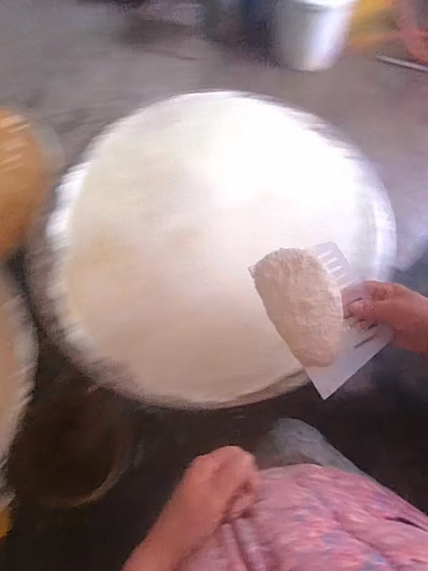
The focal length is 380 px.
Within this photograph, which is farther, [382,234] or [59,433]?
[59,433]

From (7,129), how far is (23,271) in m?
0.57

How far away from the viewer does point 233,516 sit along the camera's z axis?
33.9cm

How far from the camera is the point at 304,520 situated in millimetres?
300

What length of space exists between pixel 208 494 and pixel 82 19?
2.45 meters

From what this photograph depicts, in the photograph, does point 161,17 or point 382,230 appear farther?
point 161,17

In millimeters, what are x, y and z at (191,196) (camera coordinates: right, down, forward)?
(-38, -155, 643)

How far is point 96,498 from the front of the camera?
3.026 ft

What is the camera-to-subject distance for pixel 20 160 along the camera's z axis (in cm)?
101.9

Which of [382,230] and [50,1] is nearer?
[382,230]

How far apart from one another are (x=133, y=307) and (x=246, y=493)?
0.33 m

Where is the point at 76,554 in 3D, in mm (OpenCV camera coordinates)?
(-309, 604, 884)

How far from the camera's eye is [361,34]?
1685 millimetres

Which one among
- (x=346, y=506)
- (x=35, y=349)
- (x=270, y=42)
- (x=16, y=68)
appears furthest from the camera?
(x=16, y=68)

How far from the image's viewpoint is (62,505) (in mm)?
904

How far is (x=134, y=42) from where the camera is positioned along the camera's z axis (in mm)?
2016

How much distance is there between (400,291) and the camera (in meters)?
0.46

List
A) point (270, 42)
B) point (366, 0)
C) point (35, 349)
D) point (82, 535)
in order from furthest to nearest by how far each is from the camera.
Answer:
point (270, 42)
point (366, 0)
point (82, 535)
point (35, 349)

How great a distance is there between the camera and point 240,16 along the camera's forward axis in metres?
1.78

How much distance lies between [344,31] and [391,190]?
2.527 feet

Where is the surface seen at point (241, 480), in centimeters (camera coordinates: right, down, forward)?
(2.6, 17.8, 35.6)

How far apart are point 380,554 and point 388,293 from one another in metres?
0.30

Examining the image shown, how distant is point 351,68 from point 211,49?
2.373ft
